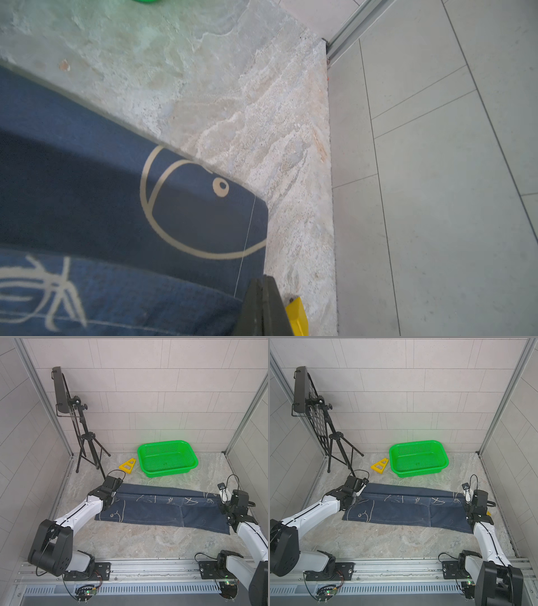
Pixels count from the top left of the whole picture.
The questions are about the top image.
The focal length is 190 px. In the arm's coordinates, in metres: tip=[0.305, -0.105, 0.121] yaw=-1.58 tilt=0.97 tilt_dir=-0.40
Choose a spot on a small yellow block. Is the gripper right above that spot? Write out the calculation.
Small yellow block: at (296, 312)
Spot straight below the gripper: (211, 273)
Gap right in the image ≈ 0.095 m
Gap up in the image ≈ -0.036 m
Image right, in the arm's axes = (cos(yaw), sin(yaw)) = (cos(-1.58), sin(-1.58)) = (-0.009, -1.000)
Image up, in the arm's axes = (-sin(yaw), cos(yaw)) = (1.000, -0.009)
Move = gap right × image right + gap up × image up = 0.095 × (-0.009, -1.000) + (-0.036) × (1.000, -0.009) = (-0.037, -0.095) m
New position = tip + move = (0.305, -0.105) + (-0.037, -0.095) = (0.268, -0.200) m
Distance to move = √((-0.037)² + (-0.095)²) = 0.102 m
Lined up (within 0.02 m)? 0.102 ≥ 0.02, so no
